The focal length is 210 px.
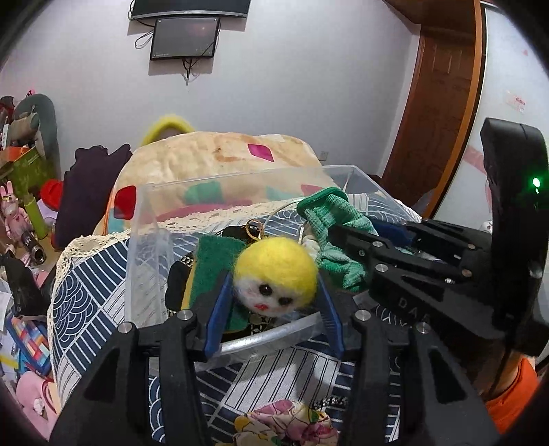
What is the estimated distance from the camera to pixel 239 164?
1.935ft

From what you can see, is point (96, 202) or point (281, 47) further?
point (281, 47)

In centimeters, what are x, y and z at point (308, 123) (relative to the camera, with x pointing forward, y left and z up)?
(156.7, -27.2, 80.0)

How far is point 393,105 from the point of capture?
1.715 m

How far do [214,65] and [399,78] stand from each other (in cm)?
180.1

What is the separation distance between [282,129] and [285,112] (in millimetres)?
141

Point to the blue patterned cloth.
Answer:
(89, 295)

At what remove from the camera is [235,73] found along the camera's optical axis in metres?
1.125

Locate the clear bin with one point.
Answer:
(237, 178)

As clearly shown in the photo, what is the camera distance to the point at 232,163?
590 mm

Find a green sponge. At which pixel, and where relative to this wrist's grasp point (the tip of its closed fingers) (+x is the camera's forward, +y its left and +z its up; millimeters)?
(213, 261), offset (-4, 38, 10)

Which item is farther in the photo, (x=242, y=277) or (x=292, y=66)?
(x=292, y=66)

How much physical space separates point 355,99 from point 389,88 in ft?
1.635

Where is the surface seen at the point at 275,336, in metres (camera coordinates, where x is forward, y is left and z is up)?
(0.096, 0.000, -0.058)

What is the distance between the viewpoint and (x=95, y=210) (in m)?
0.416

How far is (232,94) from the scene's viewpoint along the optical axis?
121.7 centimetres

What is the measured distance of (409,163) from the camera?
70.89 inches

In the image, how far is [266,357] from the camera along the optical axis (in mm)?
146

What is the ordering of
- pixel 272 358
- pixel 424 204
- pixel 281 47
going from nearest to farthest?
pixel 272 358, pixel 281 47, pixel 424 204

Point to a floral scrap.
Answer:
(288, 425)

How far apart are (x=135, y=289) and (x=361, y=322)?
123 mm
